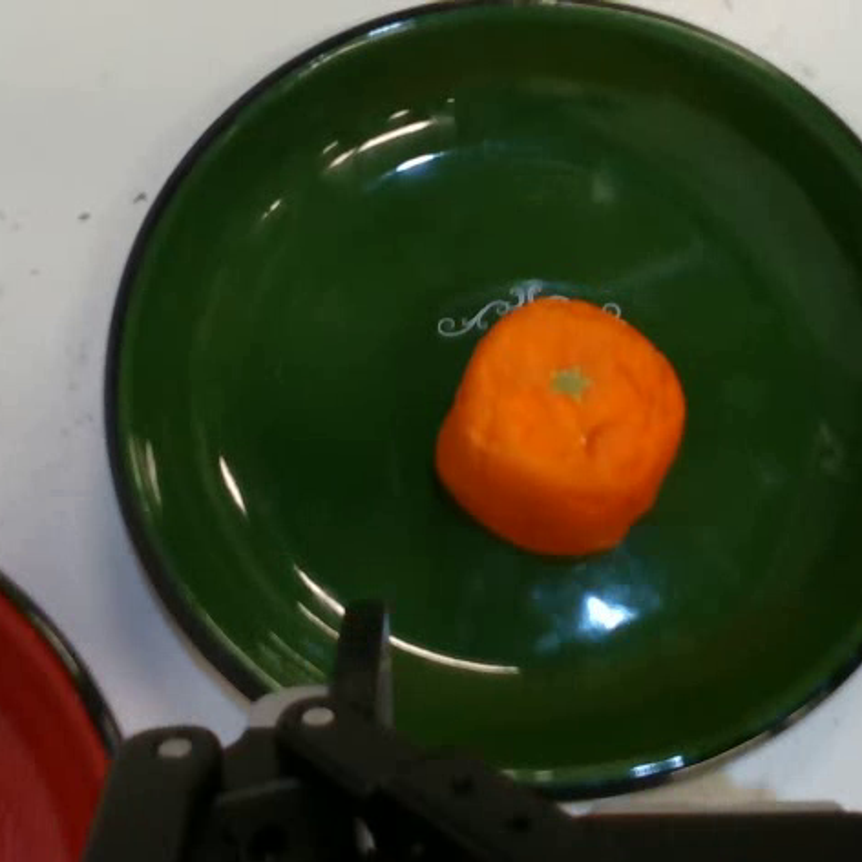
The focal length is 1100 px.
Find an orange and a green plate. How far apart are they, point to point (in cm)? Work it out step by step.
Orange: pixel (565, 420), depth: about 27.0 cm
Green plate: pixel (455, 163), depth: about 34.2 cm
Difference in the image plane: about 8.5 cm
Depth difference = 34.2 - 27.0 = 7.2 cm
Straight-line distance = sqrt(difference in the image plane^2 + depth difference^2) = sqrt(8.5^2 + 7.2^2) = 11.1 cm
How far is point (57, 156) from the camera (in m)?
0.35
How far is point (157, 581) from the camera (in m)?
0.28
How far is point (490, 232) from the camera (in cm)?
33.7
